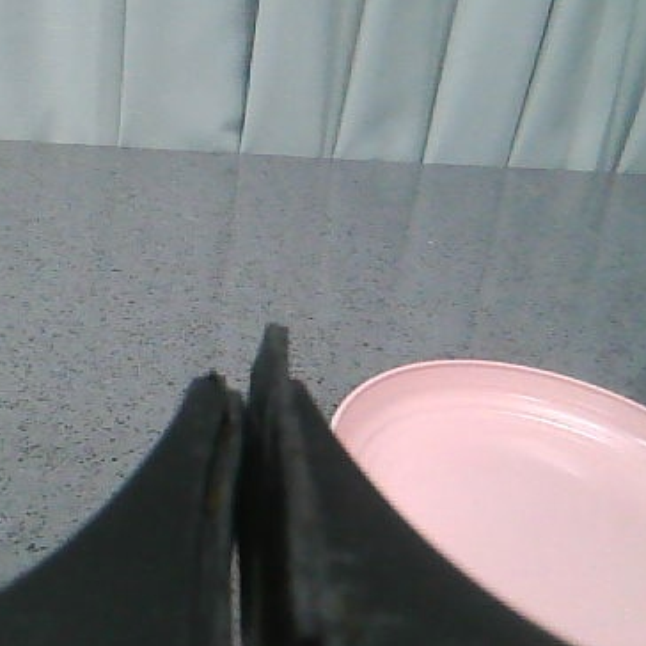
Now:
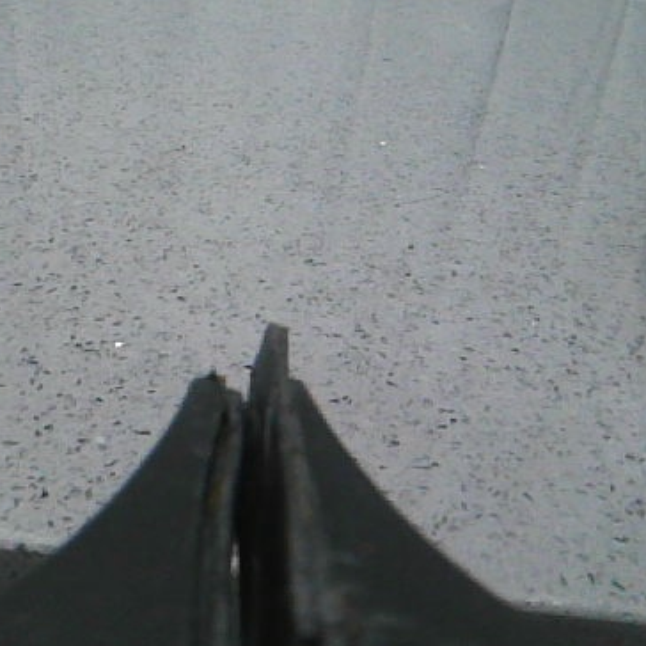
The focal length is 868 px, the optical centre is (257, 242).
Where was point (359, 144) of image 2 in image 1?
[83, 387]
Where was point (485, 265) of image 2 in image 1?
hidden
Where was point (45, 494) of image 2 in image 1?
out of view
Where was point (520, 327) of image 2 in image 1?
hidden
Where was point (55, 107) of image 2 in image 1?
out of view
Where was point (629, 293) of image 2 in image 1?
hidden
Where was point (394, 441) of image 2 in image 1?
out of view
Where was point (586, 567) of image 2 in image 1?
out of view
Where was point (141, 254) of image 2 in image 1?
out of view
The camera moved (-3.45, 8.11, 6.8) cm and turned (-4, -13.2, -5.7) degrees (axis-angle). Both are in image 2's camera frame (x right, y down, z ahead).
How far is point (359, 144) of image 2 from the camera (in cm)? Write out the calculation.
Match in image 1: (83, 387)
Lens distortion: small
Corrected for the turn = (83, 387) rotated by (4, 13.2, 5.7) degrees = (276, 315)
Shift in y = 315 − 144 = 171 px
Pixels from centre = 315 − 242 = 73 px
Depth = (focal length × move down − pixels from centre × move ahead) / shift = (868 × 8.11 − 73 × 6.8) / 171 = (7039.48 − 496.4) / 171 = 6543.08 / 171 = 38.3 cm
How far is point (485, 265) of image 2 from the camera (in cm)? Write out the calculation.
Match in image 1: hidden, so can't triangulate
Depth ≈ 29.9 cm
